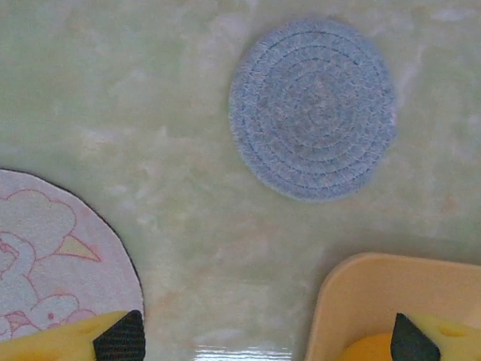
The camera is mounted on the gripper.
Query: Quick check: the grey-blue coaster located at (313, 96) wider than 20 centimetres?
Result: no
